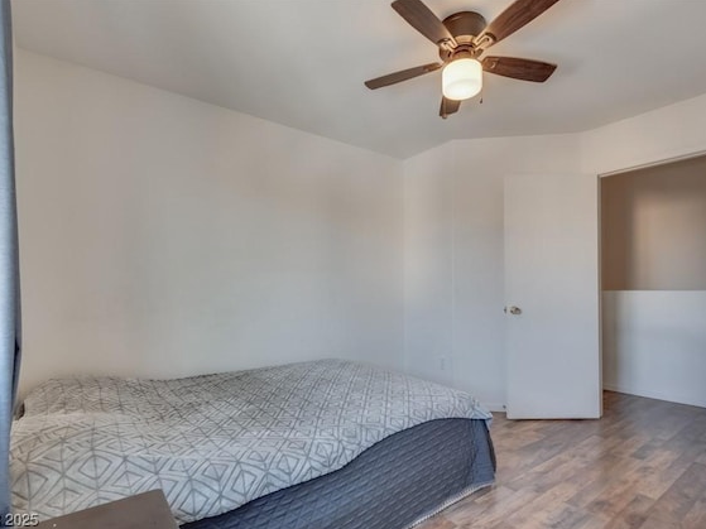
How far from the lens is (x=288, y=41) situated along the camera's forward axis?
78.7 inches

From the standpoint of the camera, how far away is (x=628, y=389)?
3.69 m

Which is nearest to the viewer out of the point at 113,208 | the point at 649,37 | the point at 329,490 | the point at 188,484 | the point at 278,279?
the point at 188,484

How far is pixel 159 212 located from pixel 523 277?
9.03 ft

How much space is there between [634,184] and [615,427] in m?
2.81

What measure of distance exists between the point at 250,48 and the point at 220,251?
4.23 ft

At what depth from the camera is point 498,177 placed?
3.34m

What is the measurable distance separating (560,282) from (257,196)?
8.27ft

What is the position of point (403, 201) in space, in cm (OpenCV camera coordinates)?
(52, -65, 389)

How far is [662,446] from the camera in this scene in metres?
2.47

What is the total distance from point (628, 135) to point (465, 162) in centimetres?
124

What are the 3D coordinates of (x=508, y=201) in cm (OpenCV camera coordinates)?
(132, -53, 317)

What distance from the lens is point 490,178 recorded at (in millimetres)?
3346

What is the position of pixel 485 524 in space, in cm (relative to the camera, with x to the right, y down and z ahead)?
(61, 120, 173)

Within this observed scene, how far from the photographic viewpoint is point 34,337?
2.08 meters

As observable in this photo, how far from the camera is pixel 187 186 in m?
2.59

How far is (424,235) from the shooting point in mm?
3668

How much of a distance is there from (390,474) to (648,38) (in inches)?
98.6

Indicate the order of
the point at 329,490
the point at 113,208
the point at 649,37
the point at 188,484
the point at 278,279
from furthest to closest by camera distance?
the point at 278,279 → the point at 113,208 → the point at 649,37 → the point at 329,490 → the point at 188,484

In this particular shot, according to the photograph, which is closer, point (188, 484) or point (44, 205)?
point (188, 484)

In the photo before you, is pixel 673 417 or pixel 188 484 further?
pixel 673 417

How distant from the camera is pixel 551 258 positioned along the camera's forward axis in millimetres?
3101

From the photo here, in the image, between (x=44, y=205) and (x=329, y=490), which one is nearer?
(x=329, y=490)
